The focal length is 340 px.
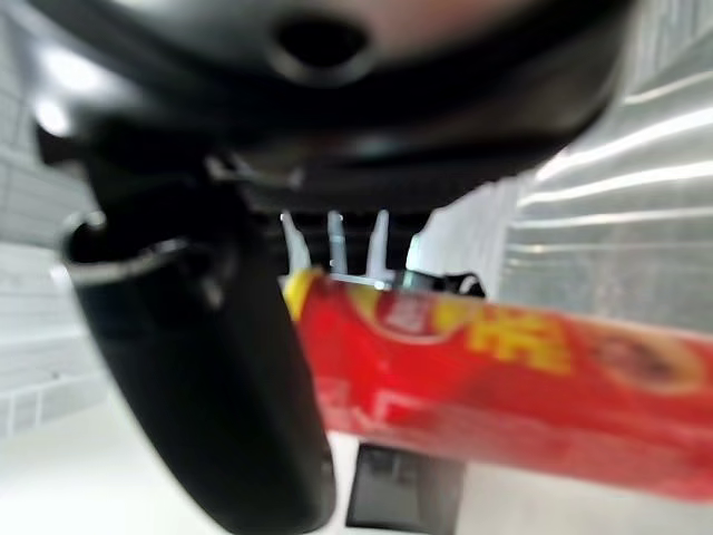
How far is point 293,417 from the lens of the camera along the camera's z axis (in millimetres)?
64

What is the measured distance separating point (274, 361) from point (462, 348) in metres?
0.069

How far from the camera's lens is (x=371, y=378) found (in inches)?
4.08

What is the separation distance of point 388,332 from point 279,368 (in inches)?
2.11

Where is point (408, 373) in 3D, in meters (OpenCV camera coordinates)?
(0.016, 0.029, 0.104)

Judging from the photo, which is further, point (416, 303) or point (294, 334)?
point (416, 303)

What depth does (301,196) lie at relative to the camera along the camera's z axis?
0.217 ft

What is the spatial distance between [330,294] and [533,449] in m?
0.080

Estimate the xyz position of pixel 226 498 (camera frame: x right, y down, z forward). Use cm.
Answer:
(-2.4, 4.1, 6.2)

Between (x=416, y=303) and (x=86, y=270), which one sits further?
(x=416, y=303)

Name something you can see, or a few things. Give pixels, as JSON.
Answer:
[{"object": "can", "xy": [501, 373]}]

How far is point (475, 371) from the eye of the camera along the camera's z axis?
0.104 metres

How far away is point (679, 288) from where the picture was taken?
0.712 ft

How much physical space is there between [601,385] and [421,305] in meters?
0.058

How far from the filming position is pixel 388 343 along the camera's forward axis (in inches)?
4.22

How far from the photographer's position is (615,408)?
9.9 centimetres

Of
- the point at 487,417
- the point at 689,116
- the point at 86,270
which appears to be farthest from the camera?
the point at 689,116

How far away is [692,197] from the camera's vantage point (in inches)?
8.27
